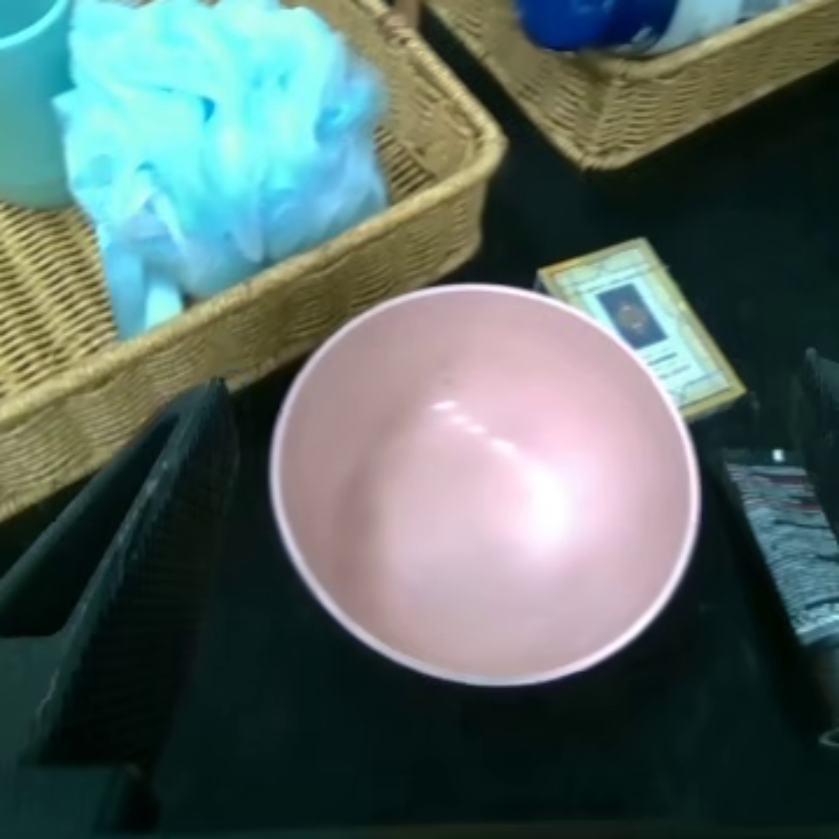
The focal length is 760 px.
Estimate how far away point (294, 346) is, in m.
0.34
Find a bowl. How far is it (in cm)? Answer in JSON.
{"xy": [485, 485], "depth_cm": 32.2}
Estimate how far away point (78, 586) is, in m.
0.08
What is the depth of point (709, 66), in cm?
39.8
